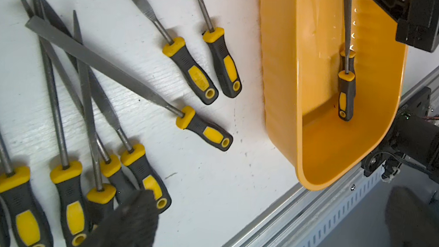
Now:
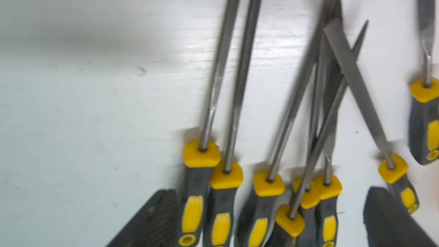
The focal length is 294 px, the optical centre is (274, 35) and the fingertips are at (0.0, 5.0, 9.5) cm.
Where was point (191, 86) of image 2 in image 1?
out of view
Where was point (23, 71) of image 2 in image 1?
out of view
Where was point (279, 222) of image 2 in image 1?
[90, 198]
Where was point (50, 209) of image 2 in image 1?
out of view
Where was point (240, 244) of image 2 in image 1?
[64, 236]
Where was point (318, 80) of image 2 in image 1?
[64, 69]
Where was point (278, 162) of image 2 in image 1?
[67, 149]
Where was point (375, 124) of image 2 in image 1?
[141, 88]
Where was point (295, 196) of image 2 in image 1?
[95, 170]
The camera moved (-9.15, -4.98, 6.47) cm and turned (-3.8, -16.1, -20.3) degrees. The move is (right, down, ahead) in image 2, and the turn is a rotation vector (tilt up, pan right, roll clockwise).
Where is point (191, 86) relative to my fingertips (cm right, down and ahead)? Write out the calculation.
Same point in image 1: out of view, so can't triangulate
Estimated depth ≈ 12.8 cm
Right of the camera = (x - centre x) · depth / focal length = (191 - 274) · 12.8 / 294 = -3.6 cm
Down from the camera = (y - centre y) · depth / focal length = (86 - 35) · 12.8 / 294 = 2.2 cm
From the fingertips = (right, down, depth) - fingertips = (-3.6, 2.2, 12.8) - (0.0, 5.0, 9.5) = (-3.6, -2.8, 3.3) cm
Between the fingers? no
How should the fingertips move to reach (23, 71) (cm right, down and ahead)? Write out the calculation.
Same point in image 1: out of view, so can't triangulate
Estimated depth ≈ 10.5 cm
Right of the camera = (x - centre x) · depth / focal length = (23 - 274) · 10.5 / 294 = -9.0 cm
Down from the camera = (y - centre y) · depth / focal length = (71 - 35) · 10.5 / 294 = 1.3 cm
From the fingertips = (right, down, depth) - fingertips = (-9.0, 1.3, 10.5) - (0.0, 5.0, 9.5) = (-9.0, -3.7, 1.0) cm
Between the fingers? no
